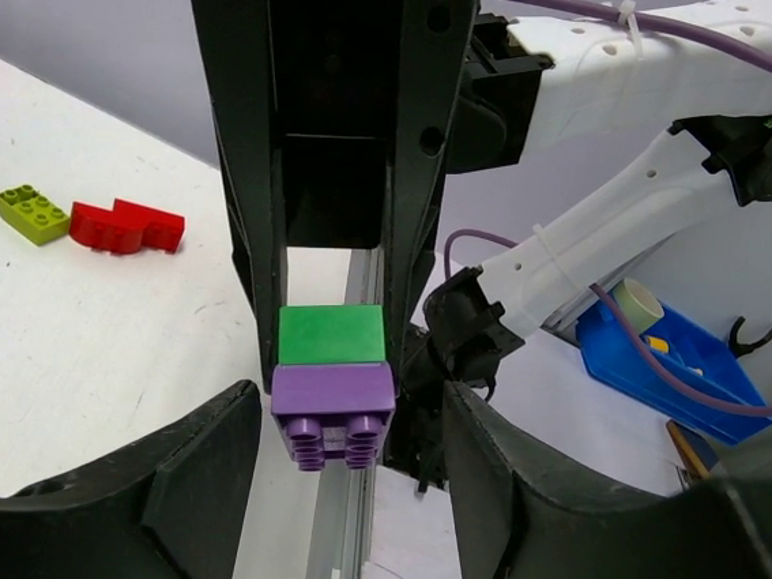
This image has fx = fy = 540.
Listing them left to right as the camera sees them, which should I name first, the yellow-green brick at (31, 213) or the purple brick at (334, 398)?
The yellow-green brick
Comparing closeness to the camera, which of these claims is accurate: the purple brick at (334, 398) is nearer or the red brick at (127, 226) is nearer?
The purple brick is nearer
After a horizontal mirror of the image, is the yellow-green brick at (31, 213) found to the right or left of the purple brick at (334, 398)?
Right
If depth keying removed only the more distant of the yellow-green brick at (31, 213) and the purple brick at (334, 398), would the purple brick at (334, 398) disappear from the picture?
No
